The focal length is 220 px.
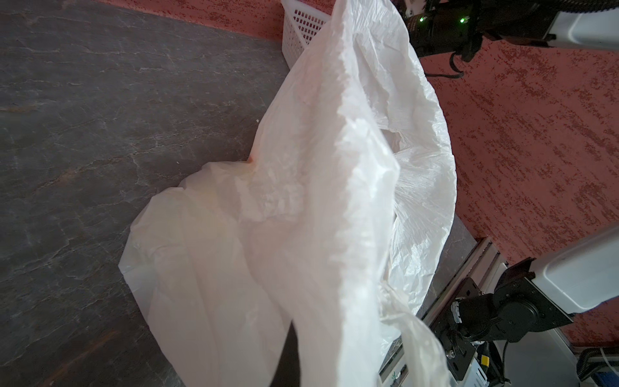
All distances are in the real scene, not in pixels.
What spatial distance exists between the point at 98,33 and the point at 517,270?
737mm

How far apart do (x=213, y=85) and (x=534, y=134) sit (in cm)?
71.7

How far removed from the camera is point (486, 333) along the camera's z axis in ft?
1.059

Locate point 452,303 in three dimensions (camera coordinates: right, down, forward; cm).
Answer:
(26.6, 19.1, 39.6)

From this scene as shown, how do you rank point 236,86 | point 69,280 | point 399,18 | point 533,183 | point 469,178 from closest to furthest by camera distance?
point 399,18, point 69,280, point 236,86, point 533,183, point 469,178

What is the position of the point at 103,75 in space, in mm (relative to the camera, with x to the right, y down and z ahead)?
(-303, -163, 323)

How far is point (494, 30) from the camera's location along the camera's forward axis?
0.266m

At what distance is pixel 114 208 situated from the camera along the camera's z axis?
0.246 meters

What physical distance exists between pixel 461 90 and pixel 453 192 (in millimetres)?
601

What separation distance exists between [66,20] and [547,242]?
104.5 centimetres

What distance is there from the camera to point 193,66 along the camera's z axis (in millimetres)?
419

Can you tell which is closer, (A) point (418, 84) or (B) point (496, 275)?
(A) point (418, 84)

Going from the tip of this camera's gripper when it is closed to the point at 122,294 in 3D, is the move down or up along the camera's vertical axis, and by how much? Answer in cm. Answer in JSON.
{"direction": "down", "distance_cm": 4.4}

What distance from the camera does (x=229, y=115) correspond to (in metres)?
0.398

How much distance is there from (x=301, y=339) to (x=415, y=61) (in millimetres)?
152

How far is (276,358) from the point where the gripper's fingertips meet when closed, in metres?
0.030

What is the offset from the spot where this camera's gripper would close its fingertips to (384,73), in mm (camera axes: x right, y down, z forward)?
(51, -123, 47)

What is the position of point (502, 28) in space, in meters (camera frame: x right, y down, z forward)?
(0.233, -0.182, 0.258)

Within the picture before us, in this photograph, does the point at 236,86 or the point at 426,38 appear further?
the point at 236,86

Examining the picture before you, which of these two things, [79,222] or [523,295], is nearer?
[79,222]

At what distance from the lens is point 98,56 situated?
0.336 metres

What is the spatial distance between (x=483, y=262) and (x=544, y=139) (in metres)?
0.296

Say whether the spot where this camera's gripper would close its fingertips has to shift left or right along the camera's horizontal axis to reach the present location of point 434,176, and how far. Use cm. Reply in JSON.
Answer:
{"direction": "right", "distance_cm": 8.9}

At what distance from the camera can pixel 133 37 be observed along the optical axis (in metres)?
0.387

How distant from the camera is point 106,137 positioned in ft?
0.921

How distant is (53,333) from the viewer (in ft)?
0.598

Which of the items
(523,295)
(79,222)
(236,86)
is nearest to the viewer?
(79,222)
